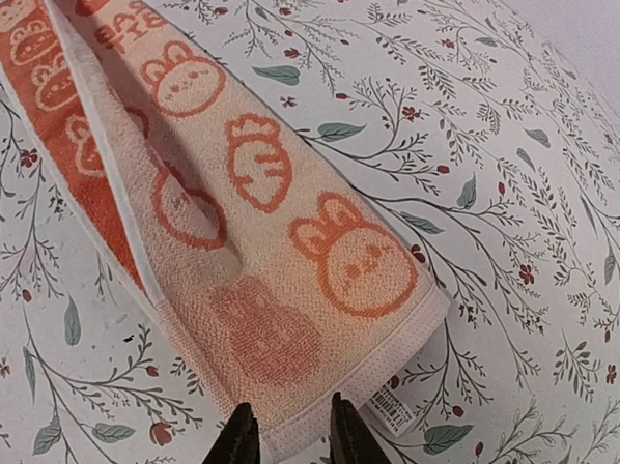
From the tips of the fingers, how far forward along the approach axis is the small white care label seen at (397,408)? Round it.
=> About 5 centimetres, forward only.
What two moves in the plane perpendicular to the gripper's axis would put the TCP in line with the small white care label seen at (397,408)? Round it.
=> It's 6 centimetres right and 7 centimetres down.
